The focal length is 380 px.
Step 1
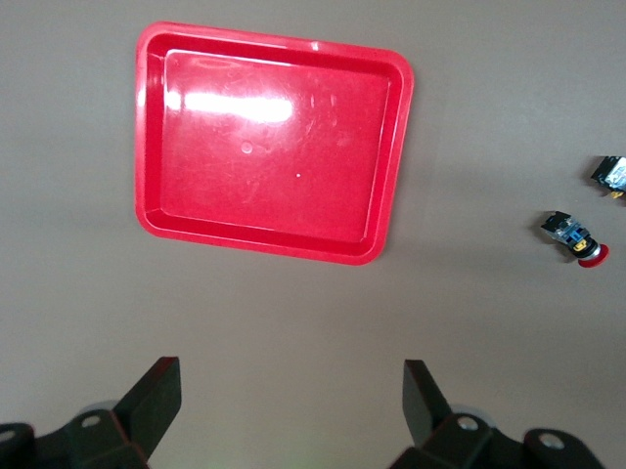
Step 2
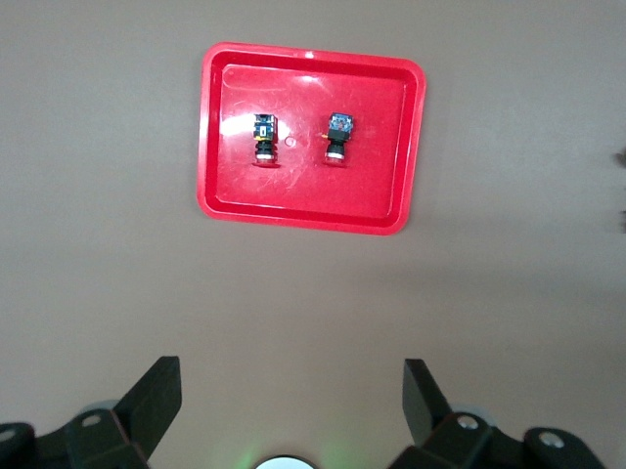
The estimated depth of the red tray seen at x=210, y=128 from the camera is 0.58 m.
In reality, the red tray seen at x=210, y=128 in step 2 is 0.33 m wide.
